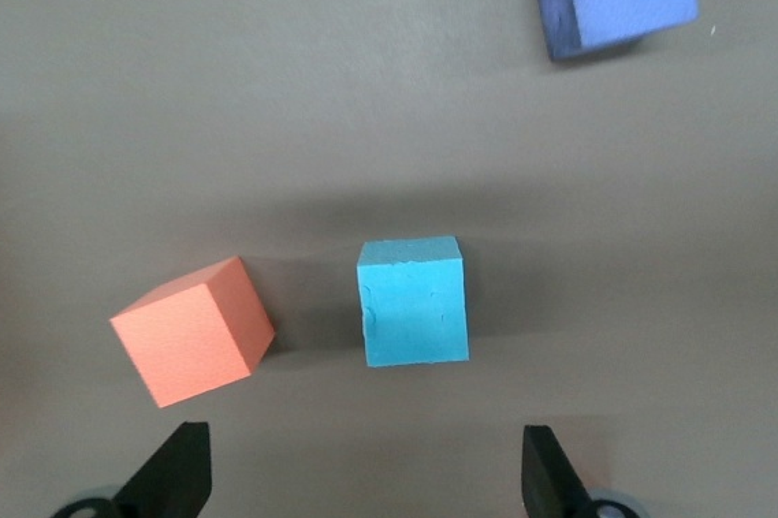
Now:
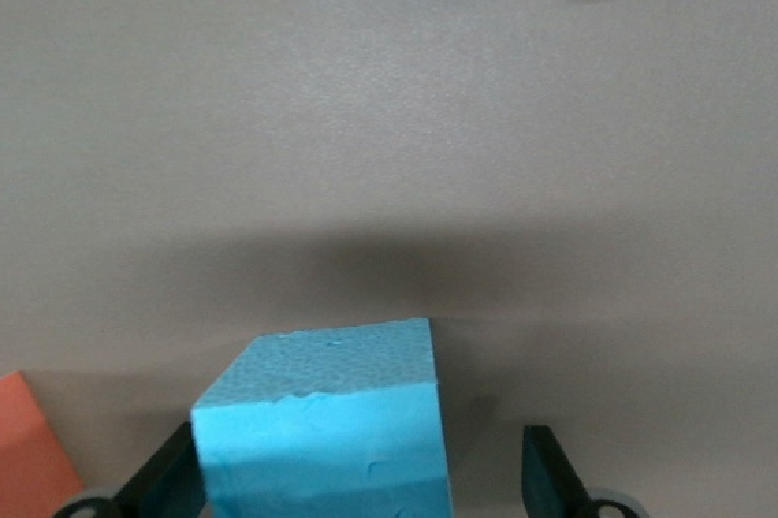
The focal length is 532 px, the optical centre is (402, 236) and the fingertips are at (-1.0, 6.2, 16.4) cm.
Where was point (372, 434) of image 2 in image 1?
[433, 279]
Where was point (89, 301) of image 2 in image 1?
[273, 221]
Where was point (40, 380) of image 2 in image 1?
[248, 261]
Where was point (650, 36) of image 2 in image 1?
[583, 93]
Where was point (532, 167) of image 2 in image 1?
[514, 159]
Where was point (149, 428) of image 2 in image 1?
[305, 288]
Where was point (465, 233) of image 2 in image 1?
[476, 192]
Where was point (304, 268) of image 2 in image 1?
[387, 209]
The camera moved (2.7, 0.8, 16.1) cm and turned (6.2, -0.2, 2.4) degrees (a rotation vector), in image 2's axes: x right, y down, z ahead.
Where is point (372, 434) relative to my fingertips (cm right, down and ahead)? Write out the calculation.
Match in image 1: (433, 279)
Lens distortion: small
Corrected for the turn = (433, 279) rotated by (-6.2, 0.2, -2.4) degrees = (438, 336)
Disparity in y = 336 - 434 = -98 px
Pixels from centre = 336 - 236 = 100 px
Depth = (focal length * move down - pixels from centre * move ahead) / disparity = (532 * 0.8 - 100 * 16.1) / (-98) = (425.6 - 1610) / (-98) = -1184.4 / (-98) = 12.1 cm
Right of the camera = (x - centre x) * depth / focal length = (372 - 402) * 12.1 / 532 = -0.7 cm
Down from the camera = (y - centre y) * depth / focal length = (434 - 236) * 12.1 / 532 = 4.5 cm
Offset = (right, down, depth) - fingertips = (-0.7, 4.5, 12.1) - (-1.0, 6.2, 16.4) = (0.3, -1.7, -4.3) cm
Between the fingers? no
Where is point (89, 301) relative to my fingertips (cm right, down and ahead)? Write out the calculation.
Match in image 1: (273, 221)
Lens distortion: small
Corrected for the turn = (273, 221) rotated by (-6.2, 0.2, -2.4) degrees = (275, 284)
Disparity in x = 275 - 89 = 186 px
Pixels from centre = 275 - 402 = -127 px
Depth = (focal length * move right - pixels from centre * move ahead) / disparity = (532 * 2.7 - (-127) * 16.1) / 186 = (1436.4 - (-2044.7)) / 186 = 3481.1 / 186 = 18.7 cm
Right of the camera = (x - centre x) * depth / focal length = (89 - 402) * 18.7 / 532 = -11.0 cm
Down from the camera = (y - centre y) * depth / focal length = (301 - 236) * 18.7 / 532 = 2.3 cm
Offset = (right, down, depth) - fingertips = (-11.0, 2.3, 18.7) - (-1.0, 6.2, 16.4) = (-10.0, -3.9, 2.3) cm
Between the fingers? no
